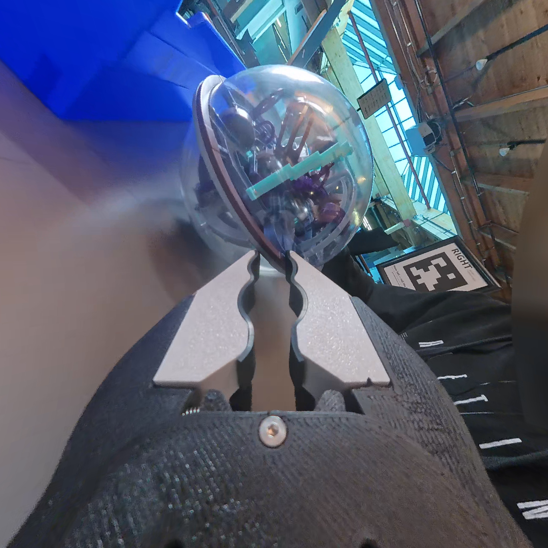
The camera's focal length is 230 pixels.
**Find the difference in distance from the camera, pixel [254, 272] versus pixel [174, 347].
a: 5 cm b: 3 cm c: 2 cm**
a

**Give the depth of pixel [502, 75] relative to the camera.
a: 72 cm b: 632 cm c: 307 cm d: 149 cm**
c

**Any idea how far pixel [174, 347] is from pixel [28, 228]?
a: 17 cm b: 9 cm**
b

